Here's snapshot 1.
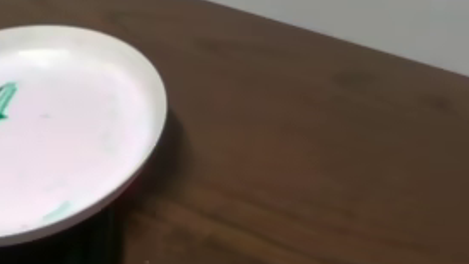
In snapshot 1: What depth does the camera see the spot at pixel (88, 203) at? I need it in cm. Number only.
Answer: 31.4
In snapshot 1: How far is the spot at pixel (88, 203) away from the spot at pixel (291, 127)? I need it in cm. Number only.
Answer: 20.0
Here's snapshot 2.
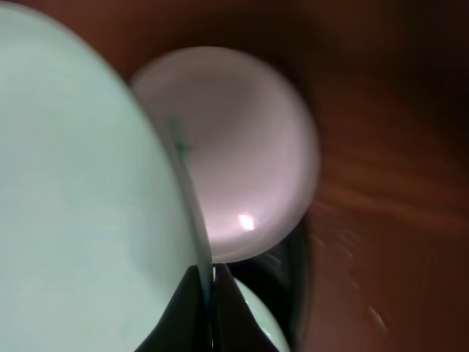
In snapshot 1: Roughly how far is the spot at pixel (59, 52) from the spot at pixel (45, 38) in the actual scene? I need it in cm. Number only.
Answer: 1.5
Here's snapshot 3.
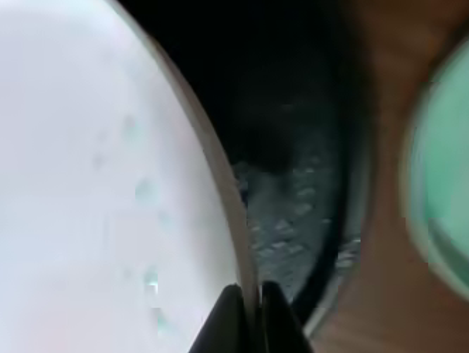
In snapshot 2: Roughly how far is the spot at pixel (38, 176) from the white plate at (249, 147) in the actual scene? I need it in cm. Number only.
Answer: 17.9
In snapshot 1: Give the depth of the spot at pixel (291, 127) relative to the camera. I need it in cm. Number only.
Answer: 46.1
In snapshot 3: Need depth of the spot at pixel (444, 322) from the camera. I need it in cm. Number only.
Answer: 28.3
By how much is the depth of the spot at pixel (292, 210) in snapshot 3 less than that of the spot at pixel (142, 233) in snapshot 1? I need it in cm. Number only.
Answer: 6.9
